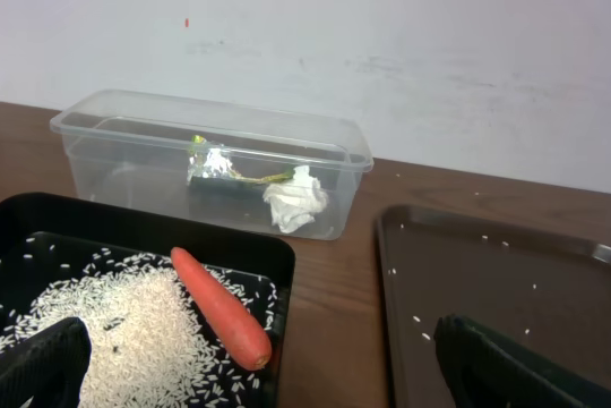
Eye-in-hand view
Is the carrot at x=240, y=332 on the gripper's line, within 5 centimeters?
no
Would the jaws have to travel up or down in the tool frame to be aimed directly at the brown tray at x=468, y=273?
You'd move down.
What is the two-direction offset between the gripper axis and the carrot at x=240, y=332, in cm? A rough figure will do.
You'd move 2 centimeters left and 12 centimeters down.
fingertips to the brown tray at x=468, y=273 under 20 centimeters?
no
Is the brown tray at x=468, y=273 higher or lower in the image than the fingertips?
The brown tray at x=468, y=273 is higher in the image.
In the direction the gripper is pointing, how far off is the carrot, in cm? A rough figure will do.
Roughly 12 centimeters ahead of the tips.
